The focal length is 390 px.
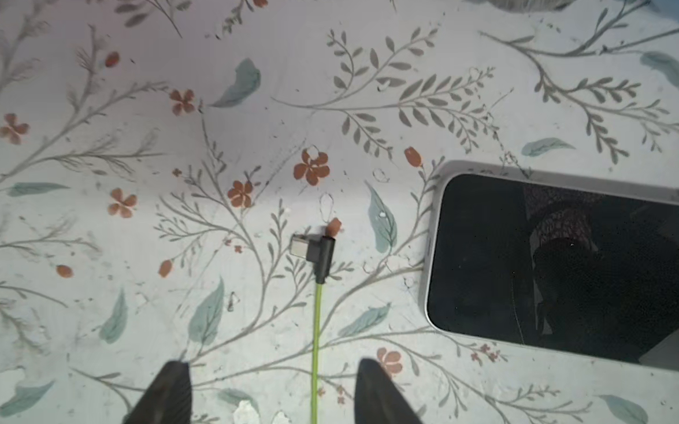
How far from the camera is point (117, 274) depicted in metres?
0.174

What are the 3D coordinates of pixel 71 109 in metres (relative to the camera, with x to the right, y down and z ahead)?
(-0.125, -0.044, 0.160)

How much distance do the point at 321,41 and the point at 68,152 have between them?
5.01 inches

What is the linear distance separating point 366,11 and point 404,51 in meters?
0.024

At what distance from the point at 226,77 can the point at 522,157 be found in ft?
0.459

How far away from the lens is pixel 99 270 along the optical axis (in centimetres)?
17.3

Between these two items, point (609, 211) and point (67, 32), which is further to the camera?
point (609, 211)

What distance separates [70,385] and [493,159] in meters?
0.222

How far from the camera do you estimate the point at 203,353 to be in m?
0.185

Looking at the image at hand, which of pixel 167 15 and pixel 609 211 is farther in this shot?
pixel 609 211

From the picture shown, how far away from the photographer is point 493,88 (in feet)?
0.603

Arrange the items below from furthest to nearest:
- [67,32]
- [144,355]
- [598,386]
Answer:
1. [598,386]
2. [144,355]
3. [67,32]

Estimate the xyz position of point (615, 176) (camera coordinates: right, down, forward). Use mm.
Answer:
(123, -17, 197)

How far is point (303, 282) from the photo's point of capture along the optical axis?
0.186m

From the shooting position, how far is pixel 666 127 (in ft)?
0.648

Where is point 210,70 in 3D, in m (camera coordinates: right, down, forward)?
(-0.060, -0.061, 0.166)

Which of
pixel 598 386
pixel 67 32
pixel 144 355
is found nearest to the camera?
pixel 67 32

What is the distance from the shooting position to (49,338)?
0.572 feet

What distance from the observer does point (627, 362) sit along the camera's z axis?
0.680 ft

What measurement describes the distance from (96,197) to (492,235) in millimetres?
183

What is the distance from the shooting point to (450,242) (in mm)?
187

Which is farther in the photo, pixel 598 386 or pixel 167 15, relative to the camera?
pixel 598 386
